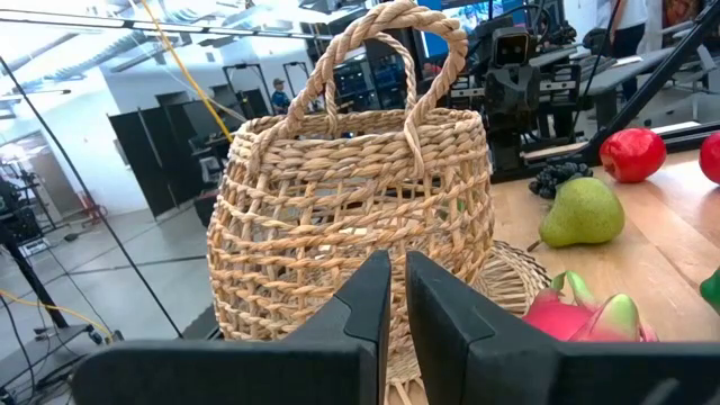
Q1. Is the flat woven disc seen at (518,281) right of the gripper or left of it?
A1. right

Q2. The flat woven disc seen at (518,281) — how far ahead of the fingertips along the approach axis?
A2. 0.239m

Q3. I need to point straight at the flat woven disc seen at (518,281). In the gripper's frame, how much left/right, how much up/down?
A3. right by 0.154m / down by 0.152m

